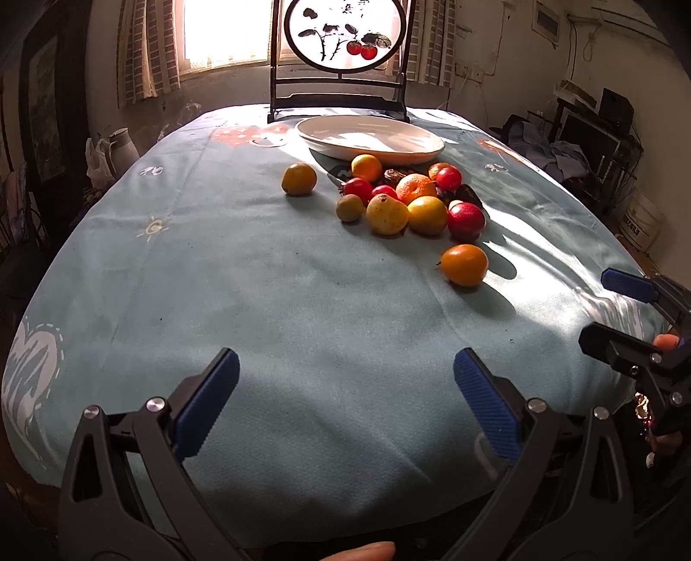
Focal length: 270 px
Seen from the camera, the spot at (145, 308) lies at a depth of 0.16 m.
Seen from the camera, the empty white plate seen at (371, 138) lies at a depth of 0.45 m.
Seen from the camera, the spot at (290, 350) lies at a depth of 0.15 m.
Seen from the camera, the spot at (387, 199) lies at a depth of 0.23 m.
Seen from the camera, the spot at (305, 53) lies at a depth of 0.50 m.
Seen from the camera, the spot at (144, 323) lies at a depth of 0.15 m.
